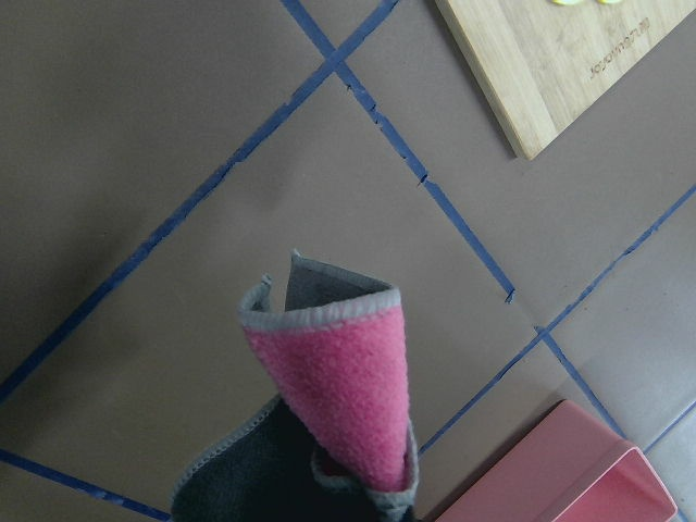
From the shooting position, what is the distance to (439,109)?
41.3 centimetres

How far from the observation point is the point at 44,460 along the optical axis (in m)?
0.411

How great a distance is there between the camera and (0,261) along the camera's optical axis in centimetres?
33.7

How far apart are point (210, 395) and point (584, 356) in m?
0.457

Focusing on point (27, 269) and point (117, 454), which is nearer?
point (27, 269)

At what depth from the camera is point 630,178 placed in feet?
1.741

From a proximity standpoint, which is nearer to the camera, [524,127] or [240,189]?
[240,189]

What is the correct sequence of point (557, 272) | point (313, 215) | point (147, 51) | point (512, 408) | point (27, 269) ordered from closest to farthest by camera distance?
point (147, 51), point (27, 269), point (313, 215), point (557, 272), point (512, 408)

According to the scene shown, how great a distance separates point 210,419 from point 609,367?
1.679 ft

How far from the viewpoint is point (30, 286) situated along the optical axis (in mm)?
351

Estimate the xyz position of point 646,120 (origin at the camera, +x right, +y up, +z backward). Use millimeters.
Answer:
(298, 144, -504)

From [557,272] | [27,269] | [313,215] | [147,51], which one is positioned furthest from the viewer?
[557,272]

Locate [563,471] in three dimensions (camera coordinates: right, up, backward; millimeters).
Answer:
(253, -244, -593)

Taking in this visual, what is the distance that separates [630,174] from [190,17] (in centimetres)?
45.0

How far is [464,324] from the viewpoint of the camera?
529 millimetres

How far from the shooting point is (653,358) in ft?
2.284

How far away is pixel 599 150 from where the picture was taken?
1.631 feet

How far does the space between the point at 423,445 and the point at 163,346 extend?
0.331m

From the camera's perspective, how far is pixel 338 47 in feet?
1.189

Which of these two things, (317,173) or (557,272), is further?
(557,272)

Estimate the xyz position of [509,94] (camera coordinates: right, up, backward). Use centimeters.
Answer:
(13.2, 14.0, -41.5)

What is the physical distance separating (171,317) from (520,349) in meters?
0.386

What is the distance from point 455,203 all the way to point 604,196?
0.600 ft
